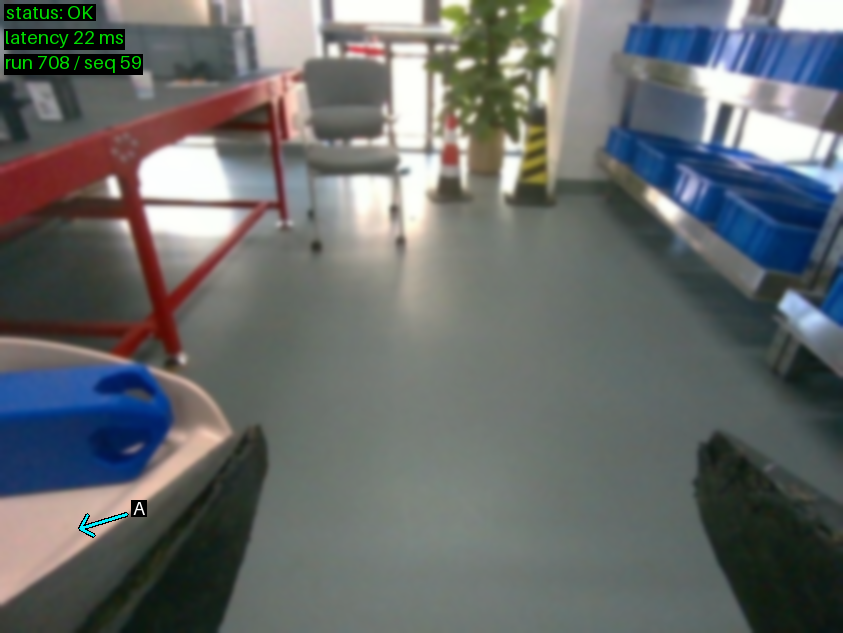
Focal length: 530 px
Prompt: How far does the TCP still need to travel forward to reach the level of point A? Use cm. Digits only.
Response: 8.2

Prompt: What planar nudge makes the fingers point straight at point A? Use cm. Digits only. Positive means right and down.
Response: -17.2, +13.0

